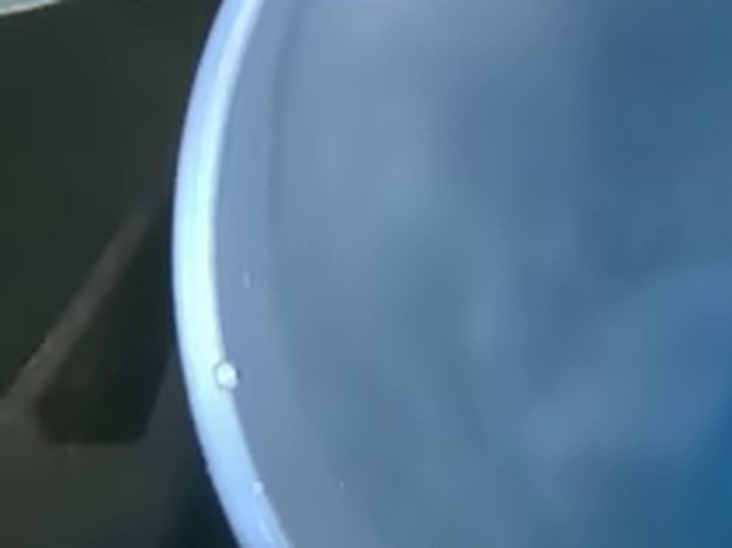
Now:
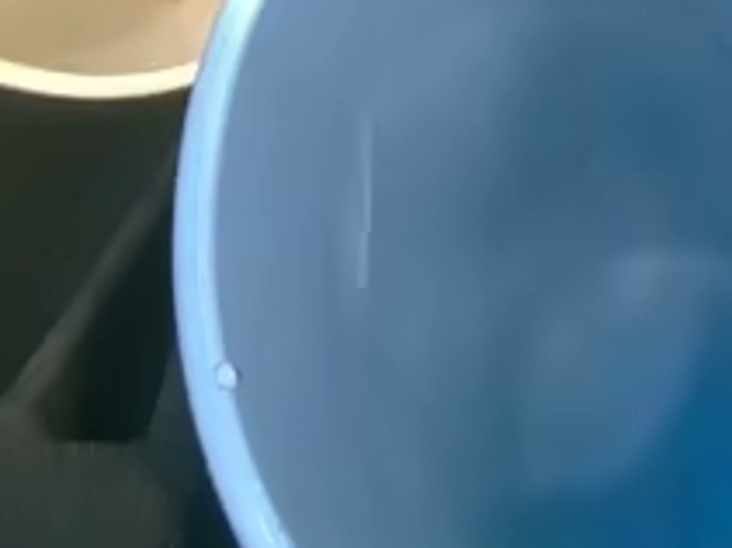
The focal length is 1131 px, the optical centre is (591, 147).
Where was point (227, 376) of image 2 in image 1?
on the gripper
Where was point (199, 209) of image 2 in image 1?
on the gripper
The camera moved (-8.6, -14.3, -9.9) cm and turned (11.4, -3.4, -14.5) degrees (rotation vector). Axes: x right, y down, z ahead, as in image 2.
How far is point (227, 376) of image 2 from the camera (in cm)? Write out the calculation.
Same point in image 1: it moves with the camera, so can't triangulate
Depth by eye ≈ 6.8 cm
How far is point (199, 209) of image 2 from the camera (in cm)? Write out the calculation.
Same point in image 1: it moves with the camera, so can't triangulate
Depth by eye ≈ 6.9 cm
